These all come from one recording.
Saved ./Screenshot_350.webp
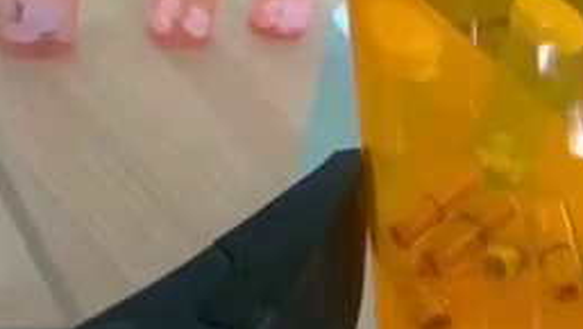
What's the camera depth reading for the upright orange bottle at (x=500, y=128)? 0.090 m
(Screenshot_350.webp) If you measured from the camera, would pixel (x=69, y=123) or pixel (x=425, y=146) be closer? pixel (x=425, y=146)
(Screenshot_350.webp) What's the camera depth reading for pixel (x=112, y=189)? 0.206 m
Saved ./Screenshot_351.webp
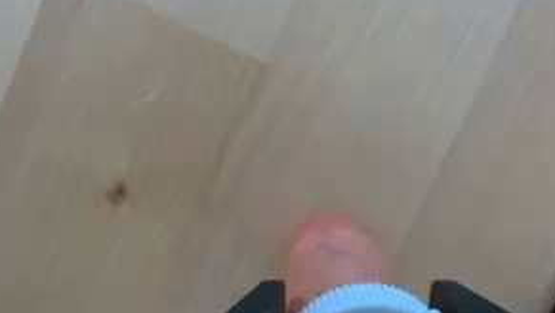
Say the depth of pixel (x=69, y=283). 0.127 m
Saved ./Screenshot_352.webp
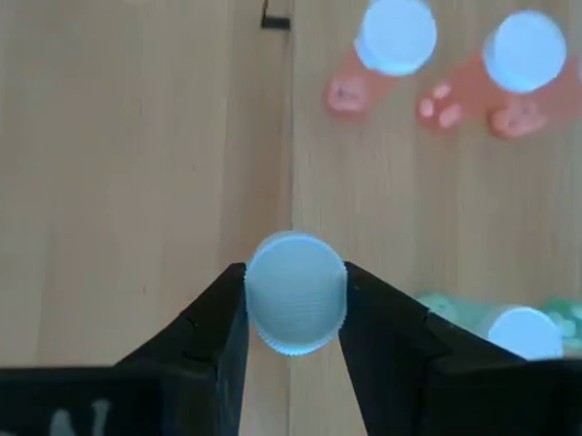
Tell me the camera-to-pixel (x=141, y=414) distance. 0.033 m
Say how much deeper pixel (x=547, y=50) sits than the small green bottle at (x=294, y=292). 0.057 m
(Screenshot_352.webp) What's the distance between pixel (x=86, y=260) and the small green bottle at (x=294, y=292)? 0.272 m
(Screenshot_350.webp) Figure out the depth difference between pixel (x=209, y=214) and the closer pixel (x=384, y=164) 0.106 m
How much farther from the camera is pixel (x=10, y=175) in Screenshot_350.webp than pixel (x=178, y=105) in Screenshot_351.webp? 0.083 m
